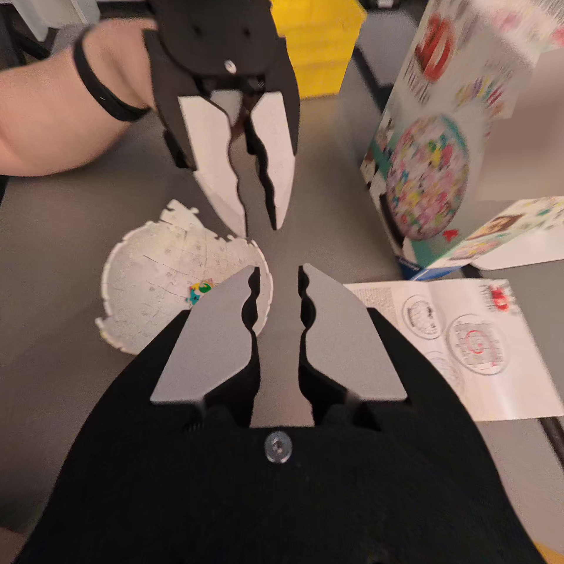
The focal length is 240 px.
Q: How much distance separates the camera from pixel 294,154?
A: Somewhere near 7.0in.
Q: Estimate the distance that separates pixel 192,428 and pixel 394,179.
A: approx 12.5in
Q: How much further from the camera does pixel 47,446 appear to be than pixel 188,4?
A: Depth difference is 3.3in.
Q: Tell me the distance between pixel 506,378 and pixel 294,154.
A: About 12.2in, straight-line.
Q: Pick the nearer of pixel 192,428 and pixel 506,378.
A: Pixel 192,428, by the look of it.
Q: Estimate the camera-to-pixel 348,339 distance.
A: Roughly 3.2in.
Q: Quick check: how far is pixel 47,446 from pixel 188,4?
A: I'd say 14.0in.
